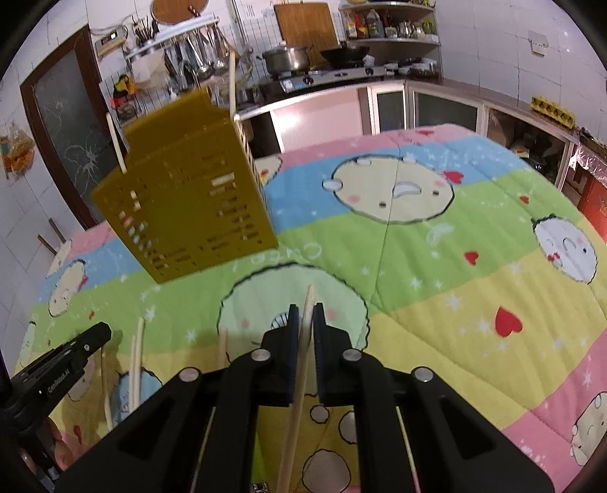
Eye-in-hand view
camera-to-point at [140, 140] distance: 187 mm
the point at [167, 360] vs the point at [335, 49] nearer camera: The point at [167, 360]
the point at [131, 214] z distance from camera: 169 mm
camera range to the point at [328, 332]: 94 mm
the point at [199, 82] camera range: 1015 mm
est. distance the point at [107, 188] to the point at [199, 82]: 1352 mm
the point at [107, 188] z distance from camera: 145 mm
